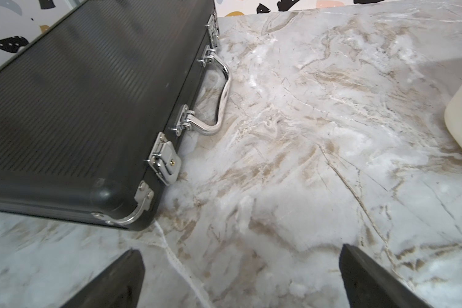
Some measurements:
**Question:** What planar move lines the claw up with the flat black case located at (72, 103), no forward motion?
**Answer:** Left by 14.8 centimeters, up by 3.5 centimeters.

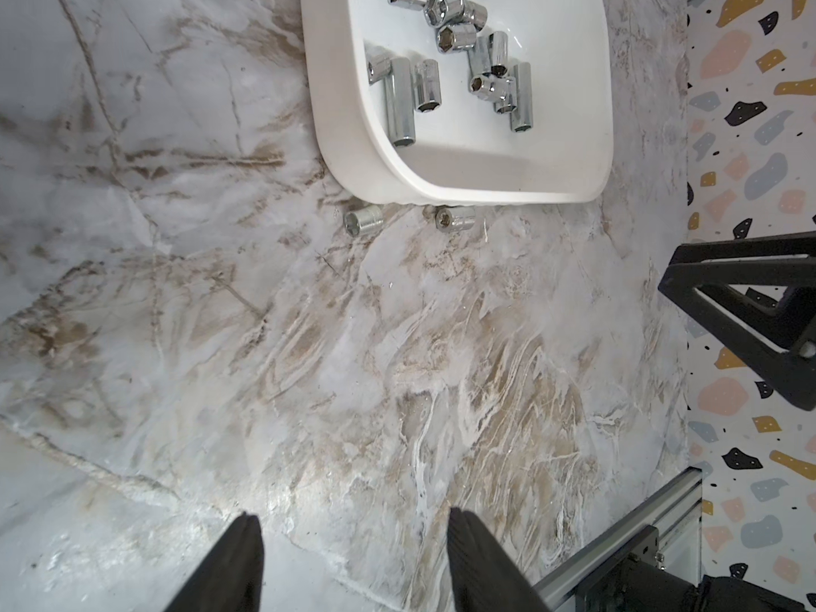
**Question:** What planar move lines the claw up with the corner socket located at (362, 219), no forward motion?
**Answer:** Right by 0.3 centimeters, up by 3.2 centimeters.

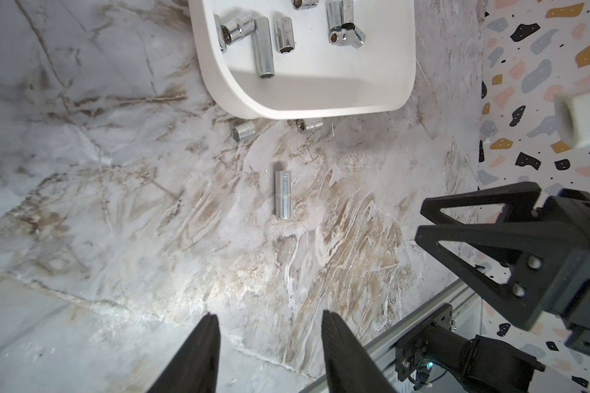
**Question:** What planar move lines the claw up with the storage box located at (303, 112), no forward motion?
**Answer:** Right by 2.4 centimeters, up by 5.8 centimeters.

